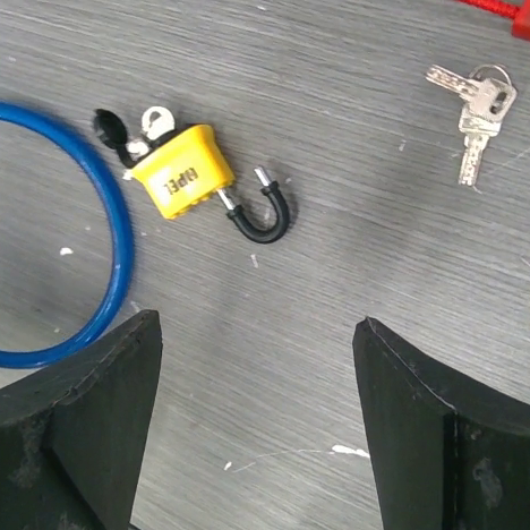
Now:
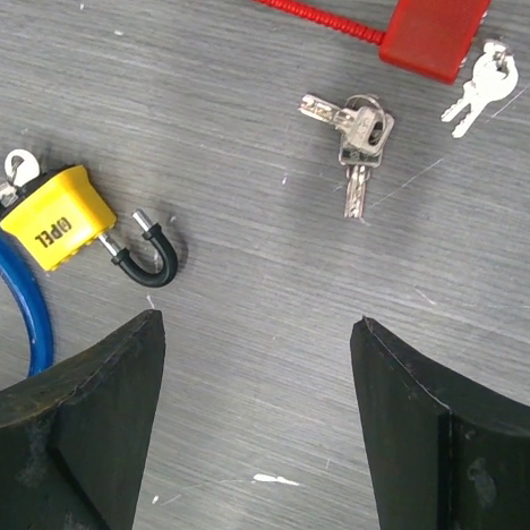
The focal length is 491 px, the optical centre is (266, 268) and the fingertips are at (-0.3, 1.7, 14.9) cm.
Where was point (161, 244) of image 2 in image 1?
[277, 200]
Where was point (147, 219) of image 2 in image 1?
[267, 175]
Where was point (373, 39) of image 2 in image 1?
[507, 12]
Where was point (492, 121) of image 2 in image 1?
out of view
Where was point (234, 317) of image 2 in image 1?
[335, 279]
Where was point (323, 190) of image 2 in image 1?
[439, 157]
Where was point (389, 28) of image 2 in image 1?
[523, 2]
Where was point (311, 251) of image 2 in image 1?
[420, 217]
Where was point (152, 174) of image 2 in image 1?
[274, 138]
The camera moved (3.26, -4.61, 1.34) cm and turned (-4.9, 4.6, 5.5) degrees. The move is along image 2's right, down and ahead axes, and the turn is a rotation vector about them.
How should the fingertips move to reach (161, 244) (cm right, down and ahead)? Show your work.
Match in image 1: (277, 200)
Lens distortion: small
Corrected for the turn = (277, 200) rotated by (4.9, -4.6, -5.5) degrees = (229, 158)
Shift in y = 158 − 244 = -86 px
Pixels from centre = 158 − 268 = -110 px
Depth = (focal length × move down − pixels from centre × move ahead) / shift = (491 × (-4.61) − (-110) × 1.34) / (-86) = (-2263.51 − (-147.4)) / (-86) = -2116.11 / (-86) = 24.6 cm
Right of the camera = (x − centre x) × depth / focal length = (161 − 266) × 24.6 / 491 = -5.3 cm
Down from the camera = (y − centre y) × depth / focal length = (244 − 268) × 24.6 / 491 = -1.2 cm
From the fingertips = (right, down, depth) − fingertips = (-5.3, -1.2, 24.6) − (-0.3, 1.7, 14.9) = (-5.0, -2.9, 9.7) cm
Would closing now pinch that exact spot? no
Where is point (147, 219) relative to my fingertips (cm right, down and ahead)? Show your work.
Match in image 1: (267, 175)
Lens distortion: small
Corrected for the turn = (267, 175) rotated by (4.9, -4.6, -5.5) degrees = (216, 133)
Shift in y = 133 − 219 = -86 px
Pixels from centre = 133 − 268 = -135 px
Depth = (focal length × move down − pixels from centre × move ahead) / shift = (491 × (-4.61) − (-135) × 1.34) / (-86) = (-2263.51 − (-180.9)) / (-86) = -2082.61 / (-86) = 24.2 cm
Right of the camera = (x − centre x) × depth / focal length = (147 − 266) × 24.2 / 491 = -5.9 cm
Down from the camera = (y − centre y) × depth / focal length = (219 − 268) × 24.2 / 491 = -2.4 cm
From the fingertips = (right, down, depth) − fingertips = (-5.9, -2.4, 24.2) − (-0.3, 1.7, 14.9) = (-5.6, -4.1, 9.3) cm
Would closing now pinch that exact spot? no
